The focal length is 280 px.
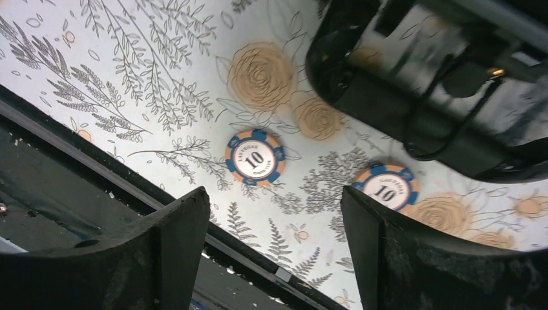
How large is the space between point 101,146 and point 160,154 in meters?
0.046

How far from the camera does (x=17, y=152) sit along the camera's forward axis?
0.703ft

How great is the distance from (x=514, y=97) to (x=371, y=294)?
130mm

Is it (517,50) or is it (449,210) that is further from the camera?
(449,210)

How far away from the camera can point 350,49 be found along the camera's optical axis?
0.391 ft

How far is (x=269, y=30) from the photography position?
151mm

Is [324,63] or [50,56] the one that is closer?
[324,63]

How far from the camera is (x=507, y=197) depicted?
0.559 ft

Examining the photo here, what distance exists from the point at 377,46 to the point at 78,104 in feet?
0.637

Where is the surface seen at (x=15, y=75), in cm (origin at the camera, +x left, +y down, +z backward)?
(17.6, -5.6, -18.7)

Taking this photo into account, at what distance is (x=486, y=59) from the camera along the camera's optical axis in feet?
0.374

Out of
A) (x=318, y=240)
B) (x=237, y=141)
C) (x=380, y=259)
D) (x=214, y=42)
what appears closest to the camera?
(x=380, y=259)

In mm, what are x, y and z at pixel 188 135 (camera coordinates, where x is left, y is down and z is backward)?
(59, -15, -186)

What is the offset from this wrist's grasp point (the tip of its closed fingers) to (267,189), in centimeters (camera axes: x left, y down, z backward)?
(0.5, 0.4, -4.6)

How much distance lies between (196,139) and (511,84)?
0.601 feet

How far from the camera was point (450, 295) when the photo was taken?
2.27 inches

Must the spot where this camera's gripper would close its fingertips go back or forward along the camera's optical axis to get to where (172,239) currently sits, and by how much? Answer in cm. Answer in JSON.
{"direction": "back", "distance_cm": 5.1}

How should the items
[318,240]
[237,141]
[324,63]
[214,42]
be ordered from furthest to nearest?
[318,240]
[237,141]
[214,42]
[324,63]

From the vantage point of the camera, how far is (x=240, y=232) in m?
0.216

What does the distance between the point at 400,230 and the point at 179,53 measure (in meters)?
0.149

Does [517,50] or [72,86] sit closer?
[517,50]

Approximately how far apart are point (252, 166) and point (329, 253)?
90mm

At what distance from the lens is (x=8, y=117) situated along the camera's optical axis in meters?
0.204

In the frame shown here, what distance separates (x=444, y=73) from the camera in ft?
0.413

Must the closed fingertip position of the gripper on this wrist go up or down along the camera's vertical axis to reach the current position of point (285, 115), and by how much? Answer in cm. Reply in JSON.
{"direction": "up", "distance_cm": 4.4}

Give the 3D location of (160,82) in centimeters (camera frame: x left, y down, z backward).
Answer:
(7.2, -4.7, -17.3)

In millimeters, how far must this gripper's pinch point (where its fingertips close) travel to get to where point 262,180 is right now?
41
